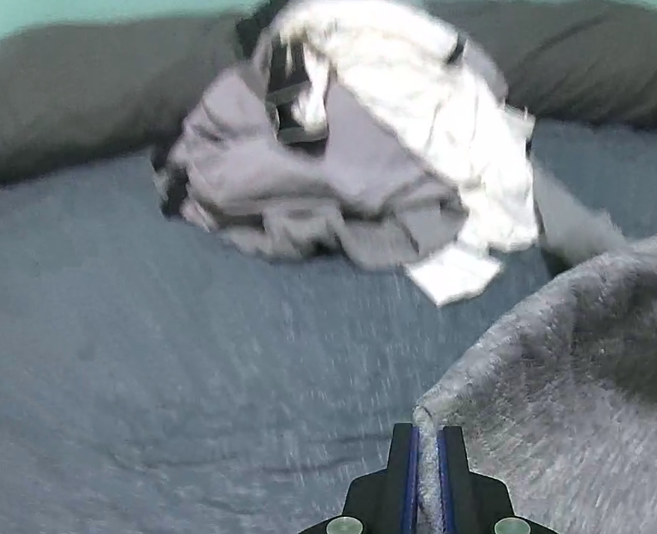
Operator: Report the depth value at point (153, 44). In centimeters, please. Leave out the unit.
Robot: 74.7
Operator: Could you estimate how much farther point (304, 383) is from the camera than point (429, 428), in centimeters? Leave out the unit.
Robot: 29.5
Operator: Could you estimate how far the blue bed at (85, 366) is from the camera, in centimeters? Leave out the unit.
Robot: 43.3
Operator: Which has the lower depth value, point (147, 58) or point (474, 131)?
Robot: point (474, 131)
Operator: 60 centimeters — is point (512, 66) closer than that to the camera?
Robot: No.
